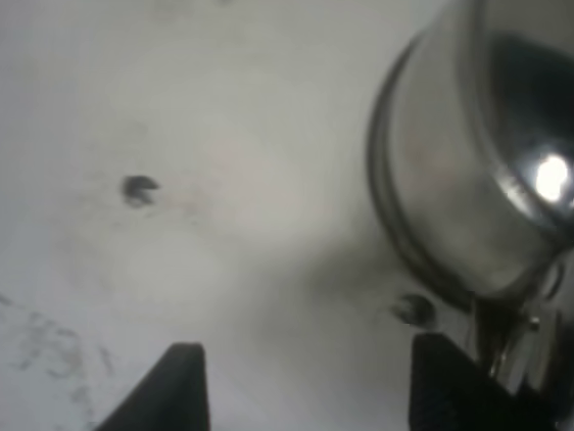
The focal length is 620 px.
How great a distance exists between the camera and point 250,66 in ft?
0.602

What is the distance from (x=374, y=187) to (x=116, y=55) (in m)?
0.086

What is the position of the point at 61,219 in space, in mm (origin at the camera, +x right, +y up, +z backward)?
(-66, -1, -183)

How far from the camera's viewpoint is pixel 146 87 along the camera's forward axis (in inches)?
7.30

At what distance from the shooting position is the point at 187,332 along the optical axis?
0.178 meters

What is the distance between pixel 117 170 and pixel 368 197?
7.4 cm

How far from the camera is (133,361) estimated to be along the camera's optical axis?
0.178 meters

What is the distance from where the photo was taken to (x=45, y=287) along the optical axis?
182 mm

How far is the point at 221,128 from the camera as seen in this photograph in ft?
0.598

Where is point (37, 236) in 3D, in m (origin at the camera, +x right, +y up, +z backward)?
(-0.073, -0.006, -0.183)

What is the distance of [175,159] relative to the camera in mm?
182

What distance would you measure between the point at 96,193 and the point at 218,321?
0.052m

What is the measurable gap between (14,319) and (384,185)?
11.3 centimetres

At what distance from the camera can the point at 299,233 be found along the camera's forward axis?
0.583ft

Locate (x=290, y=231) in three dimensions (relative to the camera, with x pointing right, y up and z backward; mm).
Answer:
(1, -5, -178)

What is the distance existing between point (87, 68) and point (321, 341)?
0.106 m

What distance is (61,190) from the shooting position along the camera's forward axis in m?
0.184

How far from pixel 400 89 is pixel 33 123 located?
109mm
